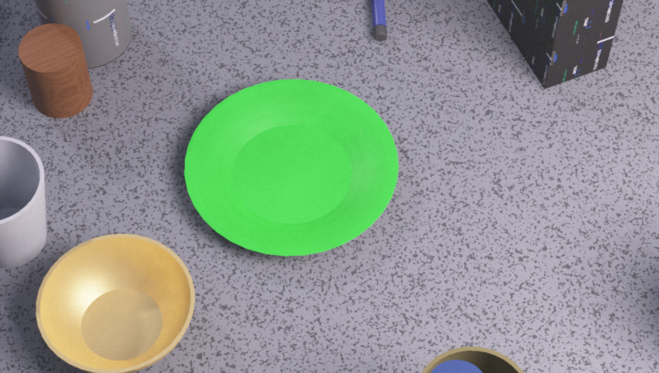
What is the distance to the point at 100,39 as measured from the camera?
1.154m

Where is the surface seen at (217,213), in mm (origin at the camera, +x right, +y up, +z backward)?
(-86, -21, -1088)

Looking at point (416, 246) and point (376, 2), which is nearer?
point (416, 246)

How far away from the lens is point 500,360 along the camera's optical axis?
91.6cm

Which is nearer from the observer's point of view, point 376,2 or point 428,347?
point 428,347

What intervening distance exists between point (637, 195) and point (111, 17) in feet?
1.467

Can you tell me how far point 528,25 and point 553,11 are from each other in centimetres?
5.9

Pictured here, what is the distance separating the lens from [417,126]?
3.775ft

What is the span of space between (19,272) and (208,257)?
0.145 m

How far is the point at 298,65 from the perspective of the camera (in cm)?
118.6

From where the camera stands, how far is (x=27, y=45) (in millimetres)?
1120

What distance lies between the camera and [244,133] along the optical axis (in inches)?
44.83

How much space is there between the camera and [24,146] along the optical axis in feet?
3.422

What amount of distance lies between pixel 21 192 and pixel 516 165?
0.392 m

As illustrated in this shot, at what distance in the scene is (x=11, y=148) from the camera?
105.2 centimetres

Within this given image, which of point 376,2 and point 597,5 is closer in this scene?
point 597,5

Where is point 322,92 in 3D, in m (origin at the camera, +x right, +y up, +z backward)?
(-0.006, 0.077, -1.151)
